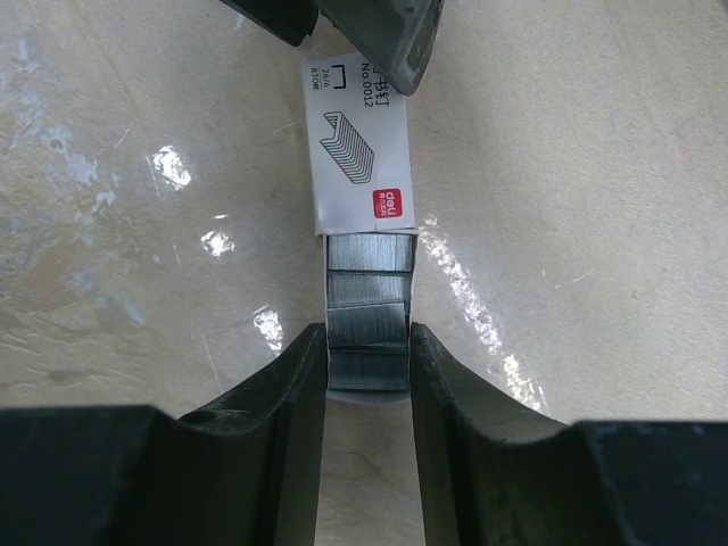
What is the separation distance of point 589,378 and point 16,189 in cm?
20.5

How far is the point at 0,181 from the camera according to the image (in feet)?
0.47

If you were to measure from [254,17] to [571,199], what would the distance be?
114mm

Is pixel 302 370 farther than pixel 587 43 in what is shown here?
No

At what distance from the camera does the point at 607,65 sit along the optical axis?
0.15m

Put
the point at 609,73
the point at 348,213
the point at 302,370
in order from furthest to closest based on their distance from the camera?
the point at 609,73 → the point at 348,213 → the point at 302,370

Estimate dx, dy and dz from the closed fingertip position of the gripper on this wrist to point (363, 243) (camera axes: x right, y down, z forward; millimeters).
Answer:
(-2, -29, -15)

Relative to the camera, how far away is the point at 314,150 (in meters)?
0.13

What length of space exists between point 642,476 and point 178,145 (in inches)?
6.03

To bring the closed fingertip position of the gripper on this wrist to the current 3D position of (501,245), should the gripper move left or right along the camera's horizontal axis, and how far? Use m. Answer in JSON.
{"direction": "right", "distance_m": 0.045}

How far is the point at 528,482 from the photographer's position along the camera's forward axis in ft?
0.14

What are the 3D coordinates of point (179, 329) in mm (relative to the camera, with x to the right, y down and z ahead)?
(-65, 17, 150)

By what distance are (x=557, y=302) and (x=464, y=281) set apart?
0.03 metres

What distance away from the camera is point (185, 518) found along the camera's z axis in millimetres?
43

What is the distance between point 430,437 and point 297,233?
0.09m

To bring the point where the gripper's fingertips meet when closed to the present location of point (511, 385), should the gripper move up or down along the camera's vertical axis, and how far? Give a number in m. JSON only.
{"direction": "down", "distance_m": 0.019}

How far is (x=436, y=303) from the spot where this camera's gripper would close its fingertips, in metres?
0.03

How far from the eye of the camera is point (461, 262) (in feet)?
0.50

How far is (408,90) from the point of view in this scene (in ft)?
0.40

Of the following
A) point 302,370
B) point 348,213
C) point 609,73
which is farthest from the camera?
point 609,73

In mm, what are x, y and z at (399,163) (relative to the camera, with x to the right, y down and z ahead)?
(8, -34, 132)

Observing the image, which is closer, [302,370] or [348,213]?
[302,370]

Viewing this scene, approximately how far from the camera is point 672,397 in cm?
16.1

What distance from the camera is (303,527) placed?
0.294 feet

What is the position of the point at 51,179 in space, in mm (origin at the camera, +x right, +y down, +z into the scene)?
(-105, -33, 145)

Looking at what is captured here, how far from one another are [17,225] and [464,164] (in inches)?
5.87

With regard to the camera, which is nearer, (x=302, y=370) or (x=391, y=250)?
(x=302, y=370)
